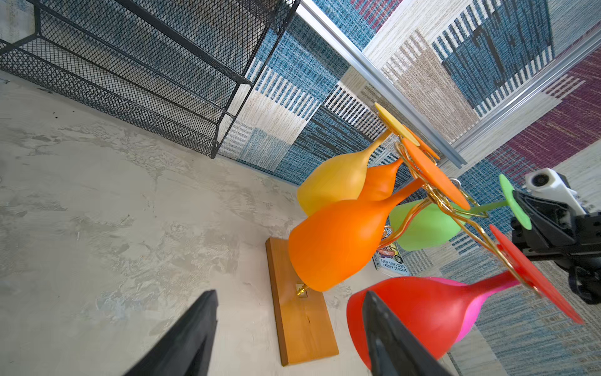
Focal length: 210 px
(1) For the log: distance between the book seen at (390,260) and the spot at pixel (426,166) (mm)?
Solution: 673 mm
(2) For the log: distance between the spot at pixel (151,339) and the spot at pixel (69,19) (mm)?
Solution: 500 mm
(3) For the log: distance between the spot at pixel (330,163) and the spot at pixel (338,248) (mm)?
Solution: 129 mm
